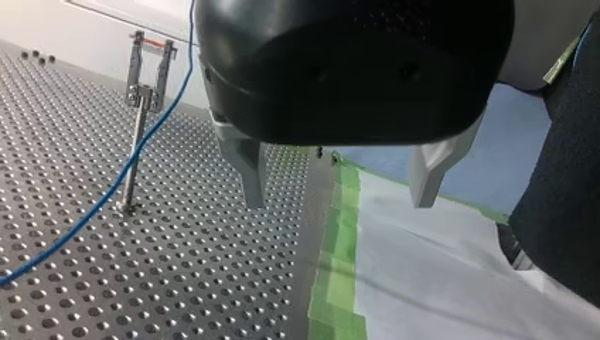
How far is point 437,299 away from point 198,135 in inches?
16.34

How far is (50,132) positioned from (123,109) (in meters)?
0.15

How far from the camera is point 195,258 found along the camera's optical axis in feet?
1.26

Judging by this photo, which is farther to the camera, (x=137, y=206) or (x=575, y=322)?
(x=575, y=322)

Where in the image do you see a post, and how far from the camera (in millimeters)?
(139, 129), 389 millimeters

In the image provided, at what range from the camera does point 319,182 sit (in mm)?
651

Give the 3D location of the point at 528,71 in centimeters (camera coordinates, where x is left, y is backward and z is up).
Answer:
(-59.1, -114.1, 29.5)

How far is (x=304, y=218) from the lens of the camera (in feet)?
1.72

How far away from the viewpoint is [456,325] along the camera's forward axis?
17.34 inches

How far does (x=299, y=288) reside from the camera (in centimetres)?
39.6

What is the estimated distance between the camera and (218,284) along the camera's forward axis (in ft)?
1.21

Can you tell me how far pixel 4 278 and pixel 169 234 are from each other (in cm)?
14.0

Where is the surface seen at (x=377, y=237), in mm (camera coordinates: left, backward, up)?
(-92, -550, -69)

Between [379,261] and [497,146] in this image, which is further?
[497,146]

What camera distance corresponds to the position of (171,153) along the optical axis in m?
0.57

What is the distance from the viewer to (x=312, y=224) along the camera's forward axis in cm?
51.8

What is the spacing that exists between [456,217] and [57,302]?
607 millimetres

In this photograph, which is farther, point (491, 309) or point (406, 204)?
point (406, 204)
